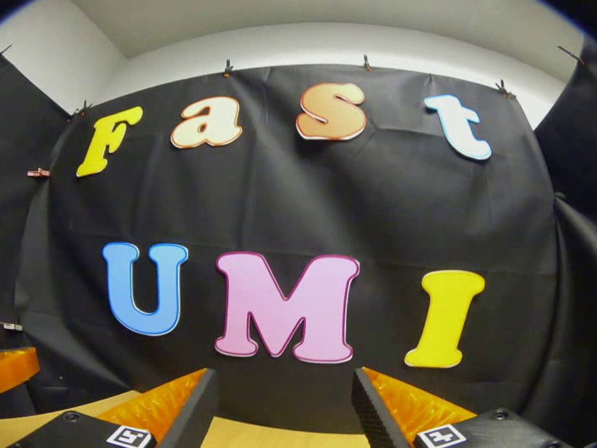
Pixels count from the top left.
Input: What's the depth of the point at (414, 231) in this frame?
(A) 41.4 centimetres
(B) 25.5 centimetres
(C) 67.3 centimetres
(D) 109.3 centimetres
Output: (C) 67.3 centimetres
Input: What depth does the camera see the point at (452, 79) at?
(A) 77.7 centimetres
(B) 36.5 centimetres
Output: (A) 77.7 centimetres
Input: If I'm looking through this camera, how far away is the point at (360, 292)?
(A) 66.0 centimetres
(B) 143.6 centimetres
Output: (A) 66.0 centimetres
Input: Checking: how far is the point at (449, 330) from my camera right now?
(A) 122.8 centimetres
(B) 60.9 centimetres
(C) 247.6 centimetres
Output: (B) 60.9 centimetres
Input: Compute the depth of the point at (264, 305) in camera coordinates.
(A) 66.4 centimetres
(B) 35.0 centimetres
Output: (A) 66.4 centimetres
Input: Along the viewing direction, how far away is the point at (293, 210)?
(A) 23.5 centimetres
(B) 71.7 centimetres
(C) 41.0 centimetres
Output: (B) 71.7 centimetres
